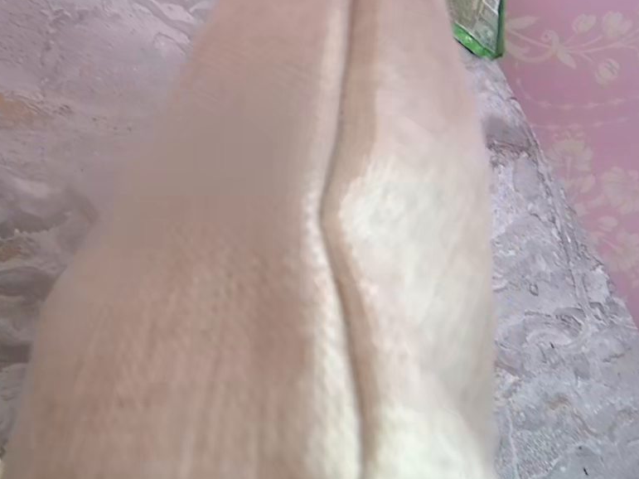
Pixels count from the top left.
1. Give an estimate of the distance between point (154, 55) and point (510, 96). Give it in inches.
16.7 in
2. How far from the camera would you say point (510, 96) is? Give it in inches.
24.9 in
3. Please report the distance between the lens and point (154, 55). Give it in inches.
13.1 in
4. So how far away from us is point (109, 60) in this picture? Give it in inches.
12.2 in
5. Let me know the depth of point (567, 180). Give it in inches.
27.7 in
